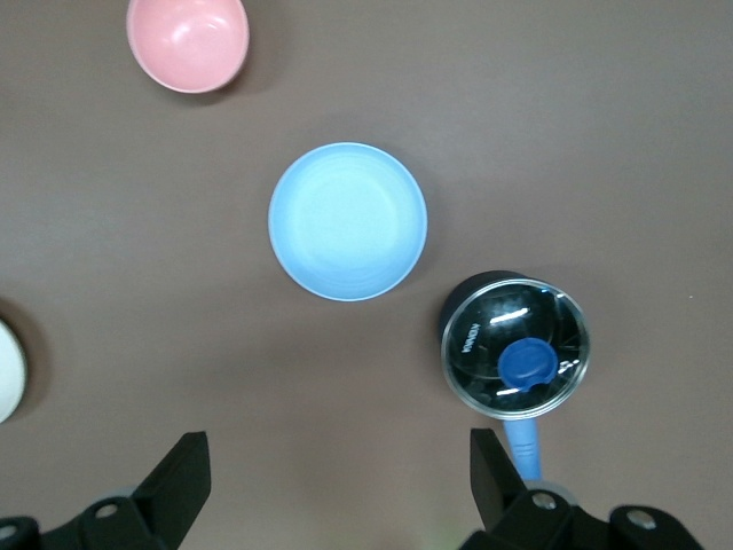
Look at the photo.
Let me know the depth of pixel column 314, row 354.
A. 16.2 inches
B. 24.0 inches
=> B
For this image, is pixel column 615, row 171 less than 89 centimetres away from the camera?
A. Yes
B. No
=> A
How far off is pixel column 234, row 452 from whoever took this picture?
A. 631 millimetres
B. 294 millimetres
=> A
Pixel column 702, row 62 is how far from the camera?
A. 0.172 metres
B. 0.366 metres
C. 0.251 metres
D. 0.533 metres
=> D
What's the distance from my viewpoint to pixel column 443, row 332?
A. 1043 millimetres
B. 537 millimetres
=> B
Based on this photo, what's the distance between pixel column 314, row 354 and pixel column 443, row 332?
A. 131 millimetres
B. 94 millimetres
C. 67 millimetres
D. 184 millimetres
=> D
